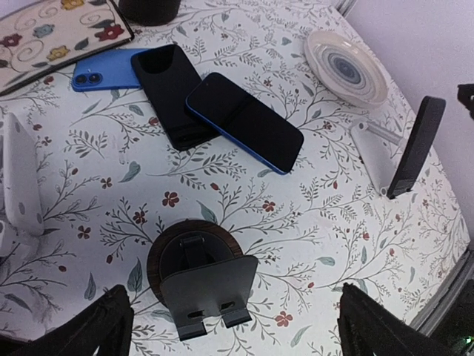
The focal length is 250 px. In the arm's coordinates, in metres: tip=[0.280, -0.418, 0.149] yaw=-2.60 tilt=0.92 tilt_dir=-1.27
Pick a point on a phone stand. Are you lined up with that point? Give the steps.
Phone stand: at (200, 274)
Where the gripper would land if lowered vertically: (201, 294)
Error right in the picture ≈ -0.006 m
Error up in the picture ≈ 0.014 m
Picture right, in the arm's axes = (cos(yaw), sin(yaw)) = (cos(-2.60), sin(-2.60)) = (-0.857, -0.516)
Picture up, in the arm's axes = (-sin(yaw), cos(yaw)) = (0.516, -0.857)
Move = error right * picture right + error up * picture up = -0.006 * (-0.857, -0.516) + 0.014 * (0.516, -0.857) = (0.012, -0.009) m
New position = tip + move = (0.280, -0.418) + (0.012, -0.009) = (0.292, -0.427) m
Distance to move = sqrt(0.012^2 + (-0.009)^2) = 0.015 m
Lined up (within 0.02 m)? 0.015 < 0.02, so yes
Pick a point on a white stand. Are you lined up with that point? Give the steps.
White stand: at (369, 135)
Where the gripper would land if lowered vertically: (201, 294)
Error right in the picture ≈ 0.264 m
Error up in the picture ≈ 0.217 m
Picture right, in the arm's axes = (cos(yaw), sin(yaw)) = (cos(-2.60), sin(-2.60)) = (-0.857, -0.516)
Picture up, in the arm's axes = (-sin(yaw), cos(yaw)) = (0.516, -0.857)
Move = error right * picture right + error up * picture up = 0.264 * (-0.857, -0.516) + 0.217 * (0.516, -0.857) = (-0.114, -0.322) m
New position = tip + move = (0.280, -0.418) + (-0.114, -0.322) = (0.166, -0.740) m
Distance to move = sqrt((-0.114)^2 + (-0.322)^2) = 0.342 m
Lined up (within 0.02 m)? 0.342 >= 0.02, so no
